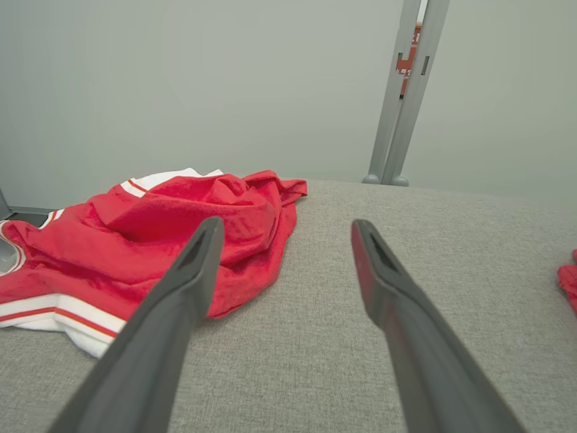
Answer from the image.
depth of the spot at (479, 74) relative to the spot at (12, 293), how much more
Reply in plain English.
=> The camera's distance to the spot at (479, 74) is greater than its distance to the spot at (12, 293) by 408 mm.
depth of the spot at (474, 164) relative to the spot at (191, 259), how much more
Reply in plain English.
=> The camera's distance to the spot at (474, 164) is greater than its distance to the spot at (191, 259) by 632 mm.
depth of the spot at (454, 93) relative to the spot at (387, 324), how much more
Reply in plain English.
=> The camera's distance to the spot at (454, 93) is greater than its distance to the spot at (387, 324) by 563 mm.
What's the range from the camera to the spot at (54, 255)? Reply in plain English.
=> The spot at (54, 255) sits 245 mm from the camera.
